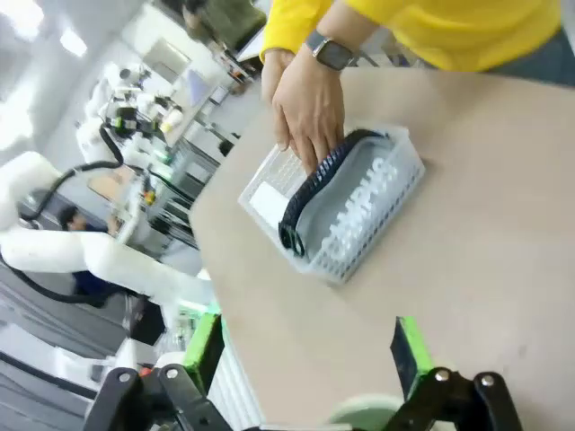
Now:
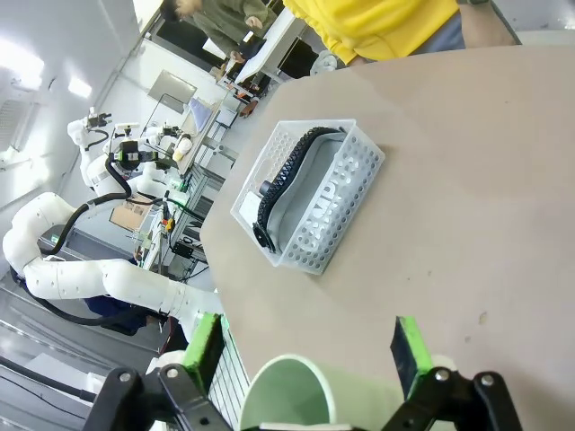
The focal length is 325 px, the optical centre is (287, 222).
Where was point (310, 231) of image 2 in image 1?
[341, 239]
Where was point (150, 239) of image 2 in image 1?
[127, 210]
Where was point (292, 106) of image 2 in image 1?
hidden
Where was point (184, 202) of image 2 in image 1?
[168, 176]
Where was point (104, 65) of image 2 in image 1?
[102, 26]
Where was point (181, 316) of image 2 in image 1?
[164, 301]
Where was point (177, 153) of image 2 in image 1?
[166, 124]
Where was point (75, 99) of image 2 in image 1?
[68, 55]
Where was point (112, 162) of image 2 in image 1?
[106, 128]
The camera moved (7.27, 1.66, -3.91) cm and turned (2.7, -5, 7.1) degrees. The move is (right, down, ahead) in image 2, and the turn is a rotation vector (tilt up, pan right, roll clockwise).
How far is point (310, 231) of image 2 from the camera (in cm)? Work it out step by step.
Match in image 1: (341, 239)
Lens distortion: small
Corrected for the turn = (341, 239) rotated by (-2.7, 5, -7.1) degrees = (374, 246)
Shift in x = 374 − 310 = 64 px
Pixels from centre = 374 − 287 = 87 px
Depth = (focal length × move right − pixels from centre × move ahead) / shift = (325 × 7.27 − 87 × (-3.91)) / 64 = (2362.75 − (-340.17)) / 64 = 2702.92 / 64 = 42.2 cm
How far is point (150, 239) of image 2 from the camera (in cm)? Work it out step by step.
Match in image 1: (127, 210)
Lens distortion: too large to triangulate
Depth ≈ 262.5 cm
